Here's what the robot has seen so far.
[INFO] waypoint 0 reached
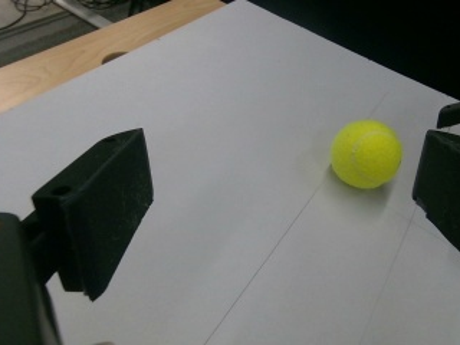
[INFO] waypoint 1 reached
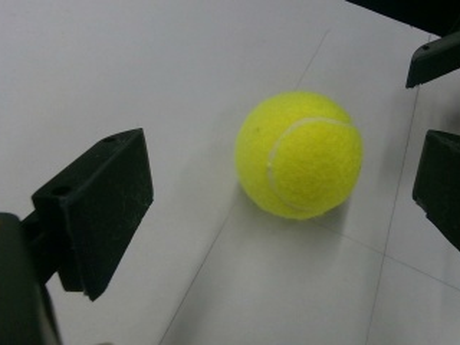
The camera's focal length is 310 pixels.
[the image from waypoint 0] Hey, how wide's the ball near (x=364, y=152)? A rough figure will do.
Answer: Probably around 0.06 m.
